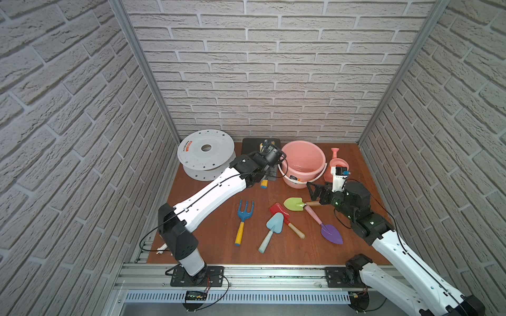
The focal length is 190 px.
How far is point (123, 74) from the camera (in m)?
0.76
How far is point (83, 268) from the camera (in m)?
0.60
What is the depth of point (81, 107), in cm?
57.4
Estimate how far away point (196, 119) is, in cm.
114.4
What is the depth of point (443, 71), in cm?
70.3
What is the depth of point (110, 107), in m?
0.69
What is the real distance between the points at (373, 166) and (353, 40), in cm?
69.0
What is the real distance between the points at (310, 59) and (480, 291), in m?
1.01
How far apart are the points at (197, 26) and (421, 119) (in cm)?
99.6
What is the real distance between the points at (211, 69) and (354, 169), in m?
0.94
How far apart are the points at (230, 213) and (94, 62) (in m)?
0.76
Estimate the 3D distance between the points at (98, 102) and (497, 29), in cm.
122.4
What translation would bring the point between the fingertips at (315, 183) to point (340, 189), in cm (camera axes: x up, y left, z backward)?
-1.5, -6.4, 8.1
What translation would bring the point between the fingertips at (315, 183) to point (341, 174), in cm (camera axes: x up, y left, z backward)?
4.5, -5.2, 11.8
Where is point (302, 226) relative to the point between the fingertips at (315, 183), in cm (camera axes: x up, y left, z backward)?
-21.4, 2.6, -11.5
